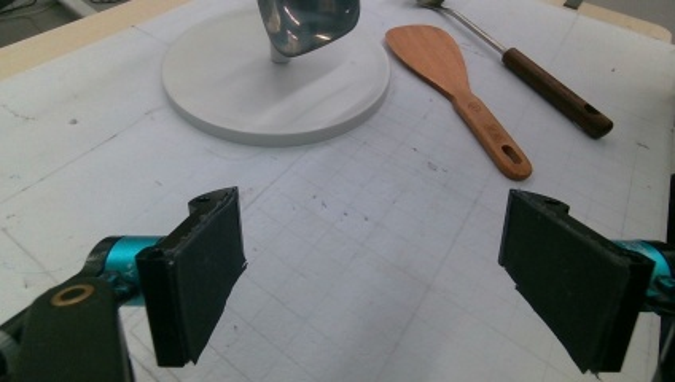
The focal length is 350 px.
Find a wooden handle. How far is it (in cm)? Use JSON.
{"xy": [561, 97], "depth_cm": 31.4}
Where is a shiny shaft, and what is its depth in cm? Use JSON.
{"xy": [457, 16], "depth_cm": 41.5}
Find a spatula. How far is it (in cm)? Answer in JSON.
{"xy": [422, 45], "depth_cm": 36.1}
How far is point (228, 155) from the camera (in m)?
0.260
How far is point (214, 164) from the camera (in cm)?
25.3
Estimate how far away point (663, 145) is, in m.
0.303
